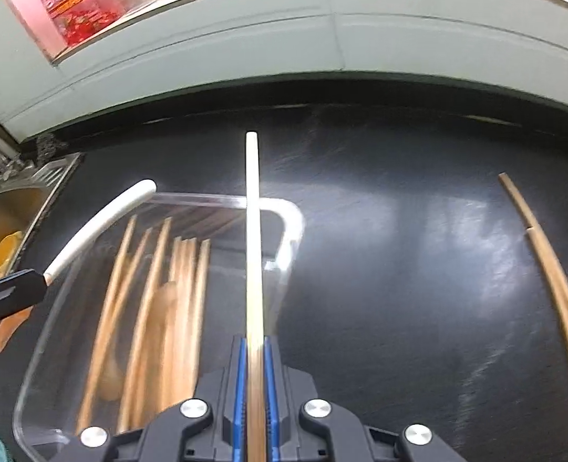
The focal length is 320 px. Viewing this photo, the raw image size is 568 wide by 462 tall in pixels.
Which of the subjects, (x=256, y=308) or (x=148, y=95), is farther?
(x=148, y=95)

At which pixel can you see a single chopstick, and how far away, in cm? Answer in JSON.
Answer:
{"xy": [253, 238], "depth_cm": 14.7}

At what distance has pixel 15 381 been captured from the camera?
24.8 centimetres

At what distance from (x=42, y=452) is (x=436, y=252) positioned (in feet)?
1.22

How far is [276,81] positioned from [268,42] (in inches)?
2.06

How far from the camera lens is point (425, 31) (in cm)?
26.9

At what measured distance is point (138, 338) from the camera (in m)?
0.23

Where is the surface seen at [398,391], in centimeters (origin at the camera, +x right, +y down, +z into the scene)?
(7.9, 10.4, 18.5)

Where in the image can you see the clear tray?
[288,233]

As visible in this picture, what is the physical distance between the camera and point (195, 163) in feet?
1.21

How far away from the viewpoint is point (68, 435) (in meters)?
0.20

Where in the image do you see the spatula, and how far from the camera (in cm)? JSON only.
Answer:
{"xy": [96, 228], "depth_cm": 16.4}

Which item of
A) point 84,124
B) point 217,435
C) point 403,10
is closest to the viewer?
point 217,435

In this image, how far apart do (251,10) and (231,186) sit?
207 mm

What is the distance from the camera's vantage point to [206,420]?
0.225 feet

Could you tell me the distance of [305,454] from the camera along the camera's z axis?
0.06 m

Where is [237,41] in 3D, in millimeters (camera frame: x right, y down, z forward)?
(-51, -232, 339)

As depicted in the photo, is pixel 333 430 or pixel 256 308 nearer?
pixel 333 430

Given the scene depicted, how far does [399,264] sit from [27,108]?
73.5 cm

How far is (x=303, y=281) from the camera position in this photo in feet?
0.82
